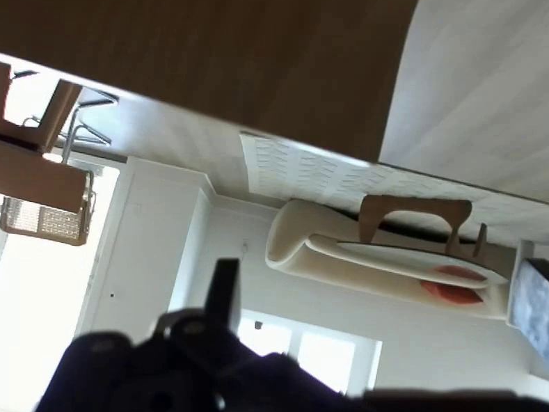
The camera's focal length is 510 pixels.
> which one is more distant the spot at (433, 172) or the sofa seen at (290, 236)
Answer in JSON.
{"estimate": "sofa seen at (290, 236)"}
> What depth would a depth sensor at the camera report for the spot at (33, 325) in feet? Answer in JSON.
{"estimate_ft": 14.5}
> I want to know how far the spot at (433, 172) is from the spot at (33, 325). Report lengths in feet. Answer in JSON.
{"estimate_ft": 11.7}
